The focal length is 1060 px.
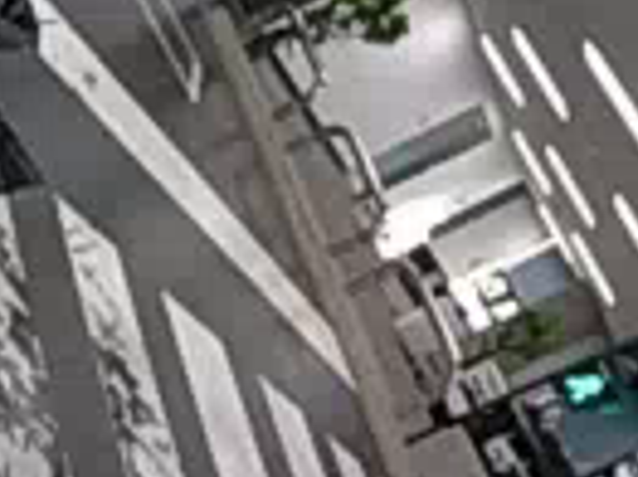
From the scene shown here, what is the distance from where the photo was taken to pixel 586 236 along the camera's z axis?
8.085 meters

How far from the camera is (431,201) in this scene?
8.257 metres

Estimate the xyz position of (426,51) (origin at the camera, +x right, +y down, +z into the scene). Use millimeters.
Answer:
(842, -1434, 8184)

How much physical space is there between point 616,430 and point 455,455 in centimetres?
281.9

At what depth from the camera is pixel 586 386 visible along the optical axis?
23.363 feet

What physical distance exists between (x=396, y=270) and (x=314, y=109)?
1408mm

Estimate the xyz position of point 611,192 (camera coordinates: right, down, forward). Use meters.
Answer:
(2.242, -0.349, 7.954)

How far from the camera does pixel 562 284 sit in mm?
8181

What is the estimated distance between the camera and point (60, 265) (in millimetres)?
3265

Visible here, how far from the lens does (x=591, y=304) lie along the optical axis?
8.153 m

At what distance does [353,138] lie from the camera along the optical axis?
27.192ft

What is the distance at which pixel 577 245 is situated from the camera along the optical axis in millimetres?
8108

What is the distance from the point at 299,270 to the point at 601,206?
2.411 meters

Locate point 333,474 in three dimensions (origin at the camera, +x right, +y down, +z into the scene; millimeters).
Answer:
(83, 1193, 5283)

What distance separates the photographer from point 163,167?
515.8cm
